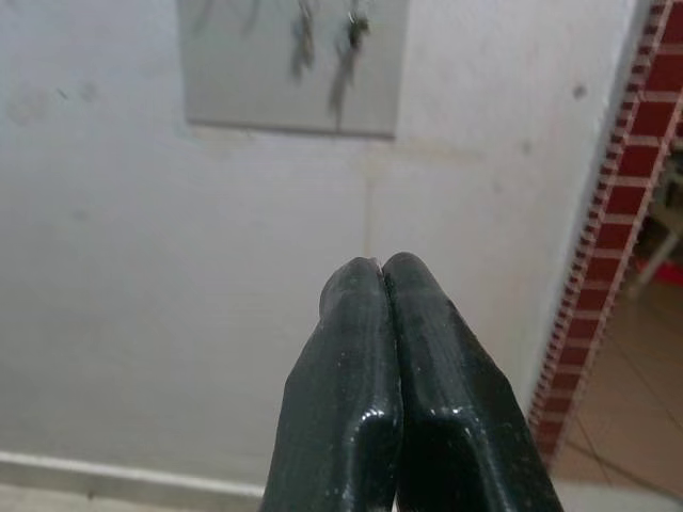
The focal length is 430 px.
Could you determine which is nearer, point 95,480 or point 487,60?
point 487,60

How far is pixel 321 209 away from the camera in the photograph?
2.148ft

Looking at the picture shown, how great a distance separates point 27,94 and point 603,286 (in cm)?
88.5

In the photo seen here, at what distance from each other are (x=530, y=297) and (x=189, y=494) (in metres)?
0.765

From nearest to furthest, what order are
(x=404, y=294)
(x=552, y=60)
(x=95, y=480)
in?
(x=404, y=294) < (x=552, y=60) < (x=95, y=480)

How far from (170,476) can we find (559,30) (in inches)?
40.00

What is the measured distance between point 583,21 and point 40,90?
740 millimetres

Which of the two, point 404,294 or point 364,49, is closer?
point 404,294

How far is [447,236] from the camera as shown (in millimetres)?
655

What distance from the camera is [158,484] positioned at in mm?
890

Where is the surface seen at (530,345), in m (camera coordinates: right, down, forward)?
(0.317, 0.154, 0.716)

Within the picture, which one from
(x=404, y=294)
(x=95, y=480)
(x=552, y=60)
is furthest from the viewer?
(x=95, y=480)

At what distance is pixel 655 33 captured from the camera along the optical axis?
20.28 inches

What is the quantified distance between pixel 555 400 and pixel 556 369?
6.4cm

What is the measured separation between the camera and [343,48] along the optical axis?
0.562 metres

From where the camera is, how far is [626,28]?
1.772 feet

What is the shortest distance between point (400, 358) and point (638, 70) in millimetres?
642

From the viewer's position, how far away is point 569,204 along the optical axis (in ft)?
2.053

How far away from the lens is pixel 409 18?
546 mm

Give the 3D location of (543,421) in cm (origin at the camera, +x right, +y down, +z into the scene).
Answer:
(35.3, 29.2, 74.6)

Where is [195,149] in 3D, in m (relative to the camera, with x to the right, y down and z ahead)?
(-0.207, -0.148, 0.639)

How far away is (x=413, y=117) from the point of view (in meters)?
0.593

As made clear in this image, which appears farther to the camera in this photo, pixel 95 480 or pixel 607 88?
pixel 95 480
